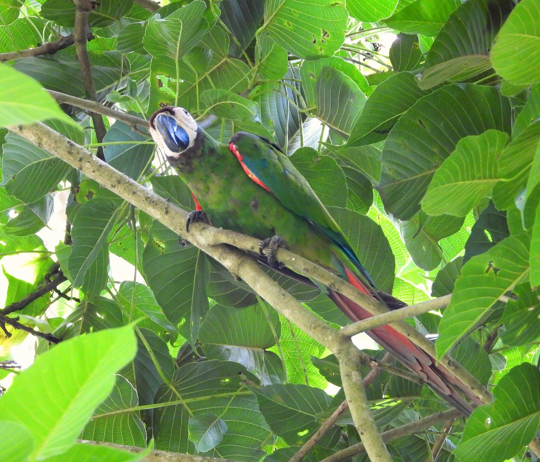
What's the distance from my viewpoint to the green macaw at (281,219), in inches? No need to be exact. Just the number.

34

Tell me the distance between the camera and the green leaf at (434,140). Give it in inches. No need to be exact. Just the number.

28

What depth does the camera see the spot at pixel (488,77) at, in inches? No need to be exact. Just the number.

29

What depth would a depth sensor at the camera report for the spot at pixel (407,164), in inches? No need to be exact. Just the number.

29

